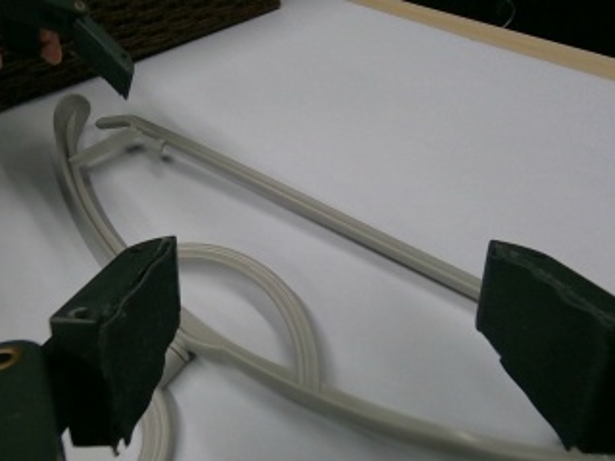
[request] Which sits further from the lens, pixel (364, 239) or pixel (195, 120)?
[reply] Of pixel (195, 120) and pixel (364, 239), the one farther from the camera is pixel (195, 120).
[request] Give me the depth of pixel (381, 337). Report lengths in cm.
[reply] Pixel (381, 337) has a depth from the camera of 19.2 centimeters.
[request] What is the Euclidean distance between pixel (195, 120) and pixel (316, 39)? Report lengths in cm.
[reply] Measured in 3D, the distance from pixel (195, 120) to pixel (316, 39) is 17.2 centimeters.
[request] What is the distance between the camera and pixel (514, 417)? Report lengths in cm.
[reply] The camera is separated from pixel (514, 417) by 16.7 centimeters.
